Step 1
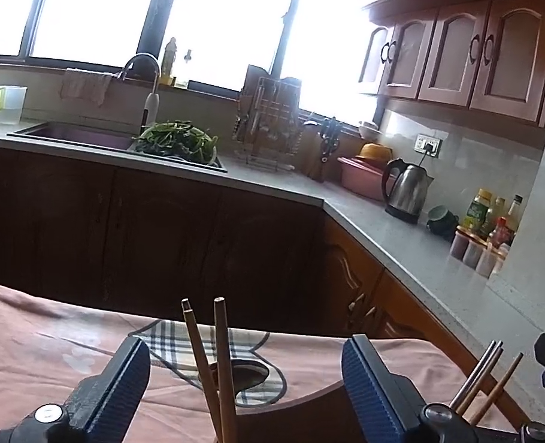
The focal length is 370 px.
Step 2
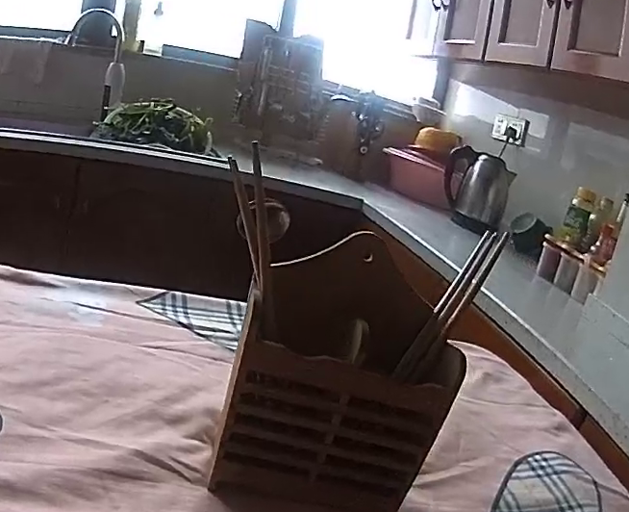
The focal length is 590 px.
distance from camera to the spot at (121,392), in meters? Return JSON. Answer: {"answer_m": 0.452}
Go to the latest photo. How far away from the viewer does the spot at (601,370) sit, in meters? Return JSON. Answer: {"answer_m": 0.804}
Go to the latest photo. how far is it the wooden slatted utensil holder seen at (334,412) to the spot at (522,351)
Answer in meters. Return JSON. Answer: {"answer_m": 0.580}
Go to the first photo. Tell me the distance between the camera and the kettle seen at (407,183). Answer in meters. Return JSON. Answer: {"answer_m": 1.395}
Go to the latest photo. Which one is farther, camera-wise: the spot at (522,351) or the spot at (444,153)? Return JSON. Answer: {"answer": "spot at (444,153)"}
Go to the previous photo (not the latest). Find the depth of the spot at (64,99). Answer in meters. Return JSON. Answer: {"answer_m": 1.432}
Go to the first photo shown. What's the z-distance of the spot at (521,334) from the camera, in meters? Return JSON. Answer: {"answer_m": 0.639}
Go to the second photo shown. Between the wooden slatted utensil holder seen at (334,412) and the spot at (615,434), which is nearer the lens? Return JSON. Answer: {"answer": "wooden slatted utensil holder seen at (334,412)"}
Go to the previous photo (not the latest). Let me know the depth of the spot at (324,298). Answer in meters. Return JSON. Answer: {"answer_m": 1.147}
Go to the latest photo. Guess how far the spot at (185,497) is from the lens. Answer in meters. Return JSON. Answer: {"answer_m": 0.362}
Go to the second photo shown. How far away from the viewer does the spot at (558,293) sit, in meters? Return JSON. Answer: {"answer_m": 1.224}
